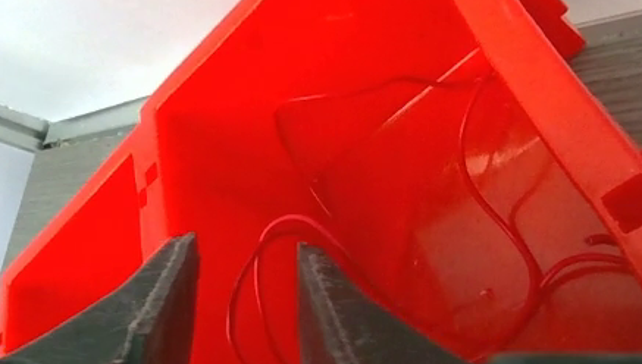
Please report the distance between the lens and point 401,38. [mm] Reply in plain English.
Seen from the camera, point 401,38 lies at a depth of 206 millimetres.
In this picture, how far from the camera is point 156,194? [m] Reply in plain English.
Looking through the camera, point 156,194 is about 0.191 metres away.
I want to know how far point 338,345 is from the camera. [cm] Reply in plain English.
Point 338,345 appears at a camera distance of 8.6 centimetres.
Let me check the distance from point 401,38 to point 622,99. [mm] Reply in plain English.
Point 401,38 and point 622,99 sit about 66 millimetres from each other.
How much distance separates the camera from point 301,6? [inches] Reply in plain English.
Seen from the camera, point 301,6 lies at a depth of 7.5 inches.
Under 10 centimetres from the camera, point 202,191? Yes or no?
No.
